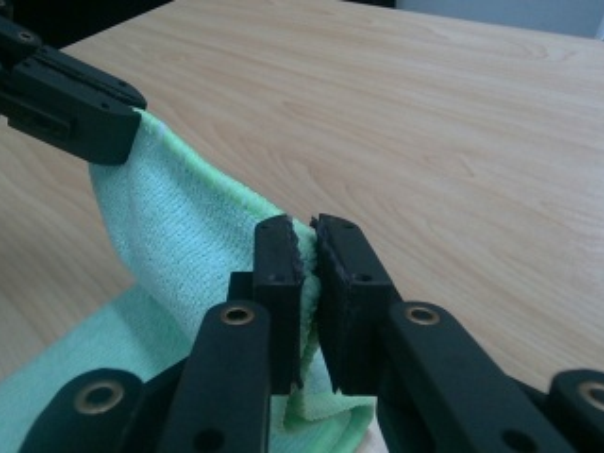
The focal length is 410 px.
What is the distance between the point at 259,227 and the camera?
0.306 ft

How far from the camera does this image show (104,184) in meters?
0.15

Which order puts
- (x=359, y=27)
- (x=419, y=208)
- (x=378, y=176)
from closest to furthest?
(x=419, y=208), (x=378, y=176), (x=359, y=27)

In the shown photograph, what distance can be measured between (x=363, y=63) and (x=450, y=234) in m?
0.21

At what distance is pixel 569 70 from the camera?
324mm

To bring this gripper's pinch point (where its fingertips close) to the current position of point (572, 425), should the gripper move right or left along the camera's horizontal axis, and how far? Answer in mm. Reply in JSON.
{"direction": "right", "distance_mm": 35}

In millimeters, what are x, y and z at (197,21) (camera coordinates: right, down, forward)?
(-126, -246, 482)

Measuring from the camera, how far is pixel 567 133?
27.2 cm

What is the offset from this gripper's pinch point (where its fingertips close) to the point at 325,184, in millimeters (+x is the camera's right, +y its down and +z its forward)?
(14, -35, 143)

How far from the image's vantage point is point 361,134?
28.9cm

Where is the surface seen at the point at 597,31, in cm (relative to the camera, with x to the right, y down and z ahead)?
(103.3, -68.7, 152.5)

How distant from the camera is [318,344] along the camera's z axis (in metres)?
0.10

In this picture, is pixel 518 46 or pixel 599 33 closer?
pixel 518 46

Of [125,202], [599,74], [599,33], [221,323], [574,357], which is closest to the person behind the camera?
[221,323]

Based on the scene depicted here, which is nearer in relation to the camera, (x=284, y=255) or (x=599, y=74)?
(x=284, y=255)

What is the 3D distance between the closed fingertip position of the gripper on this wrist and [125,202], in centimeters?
7.0

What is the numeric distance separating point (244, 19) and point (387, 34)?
17.2cm

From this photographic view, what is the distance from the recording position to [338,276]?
0.265 feet

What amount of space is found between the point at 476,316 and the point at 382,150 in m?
0.13

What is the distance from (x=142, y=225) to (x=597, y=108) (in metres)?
0.30

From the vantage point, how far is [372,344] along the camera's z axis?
0.08 metres

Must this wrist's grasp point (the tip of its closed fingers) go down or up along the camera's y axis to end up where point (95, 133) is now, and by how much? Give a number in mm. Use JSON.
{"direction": "up", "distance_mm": 40}

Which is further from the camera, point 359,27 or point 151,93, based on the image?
point 359,27

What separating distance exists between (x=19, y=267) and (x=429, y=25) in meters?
0.41

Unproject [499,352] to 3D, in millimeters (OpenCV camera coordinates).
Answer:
(80, 51, 173)

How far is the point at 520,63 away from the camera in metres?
0.34

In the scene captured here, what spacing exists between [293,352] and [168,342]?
125 mm
